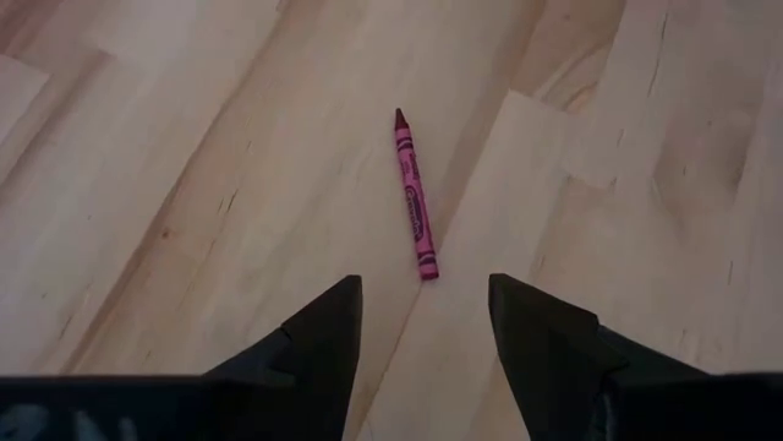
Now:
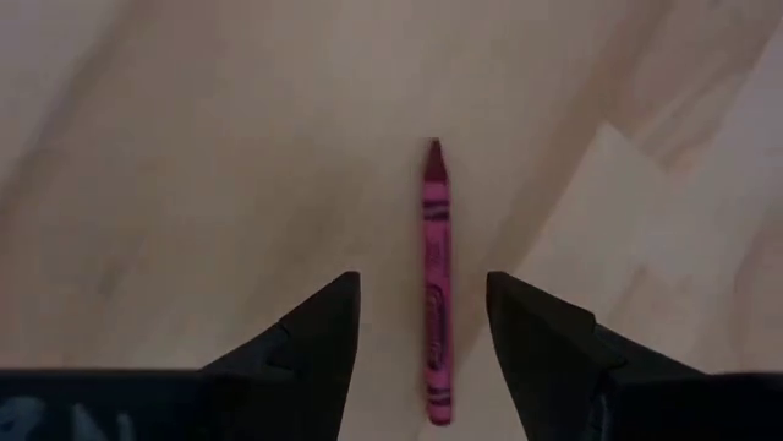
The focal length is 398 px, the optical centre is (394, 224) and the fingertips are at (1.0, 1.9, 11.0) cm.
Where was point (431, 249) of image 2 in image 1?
[403, 165]
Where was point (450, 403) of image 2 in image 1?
[435, 263]
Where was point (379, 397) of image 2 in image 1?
[386, 264]
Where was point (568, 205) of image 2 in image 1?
[496, 139]
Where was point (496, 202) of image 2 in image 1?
[444, 141]
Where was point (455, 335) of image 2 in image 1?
[429, 215]
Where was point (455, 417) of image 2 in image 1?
[442, 273]
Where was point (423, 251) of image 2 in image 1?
[401, 171]
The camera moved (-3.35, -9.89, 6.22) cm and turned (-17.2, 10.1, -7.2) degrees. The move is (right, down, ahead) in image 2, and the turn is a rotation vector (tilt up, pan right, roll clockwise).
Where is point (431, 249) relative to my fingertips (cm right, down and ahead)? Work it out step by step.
In image 1: (403, 165)
Lens distortion: small
With the camera's turn undone = (403, 165) rotated by (17.2, -10.1, 7.2) degrees = (346, 29)
Parallax in y = 29 − 249 = -220 px
Pixels from centre = 29 − 224 = -195 px
Depth = (focal length × move down − pixels from centre × move ahead) / parallax = (398 × (-9.89) − (-195) × 6.22) / (-220) = (-3936.22 − (-1212.9)) / (-220) = -2723.32 / (-220) = 12.4 cm
Right of the camera = (x − centre x) × depth / focal length = (431 − 394) × 12.4 / 398 = 1.2 cm
Down from the camera = (y − centre y) × depth / focal length = (249 − 224) × 12.4 / 398 = 0.8 cm
Offset = (right, down, depth) − fingertips = (1.2, 0.8, 12.4) − (1.0, 1.9, 11.0) = (0.2, -1.1, 1.4) cm
Is that point where the fingertips would close? no
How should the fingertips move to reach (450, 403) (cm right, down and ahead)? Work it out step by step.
In image 1: (435, 263)
Lens distortion: small
With the camera's turn undone = (435, 263) rotated by (17.2, -10.1, 7.2) degrees = (367, 143)
Parallax in y = 143 − 403 = -260 px
Pixels from centre = 143 − 224 = -81 px
Depth = (focal length × move down − pixels from centre × move ahead) / parallax = (398 × (-9.89) − (-81) × 6.22) / (-260) = (-3936.22 − (-503.82)) / (-260) = -3432.4 / (-260) = 13.2 cm
Right of the camera = (x − centre x) × depth / focal length = (450 − 394) × 13.2 / 398 = 1.9 cm
Down from the camera = (y − centre y) × depth / focal length = (403 − 224) × 13.2 / 398 = 5.9 cm
Offset = (right, down, depth) − fingertips = (1.9, 5.9, 13.2) − (1.0, 1.9, 11.0) = (0.9, 4.0, 2.2) cm
Is that point where the fingertips would close? no
